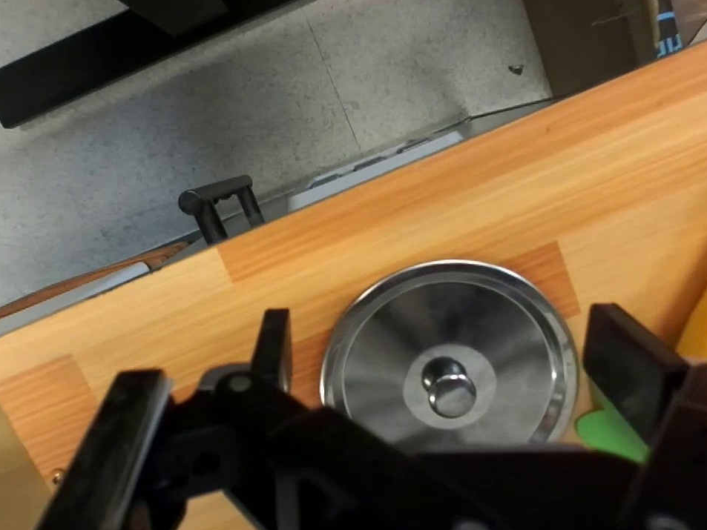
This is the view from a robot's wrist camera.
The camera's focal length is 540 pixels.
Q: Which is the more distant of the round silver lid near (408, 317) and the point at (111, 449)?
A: The round silver lid near (408, 317)
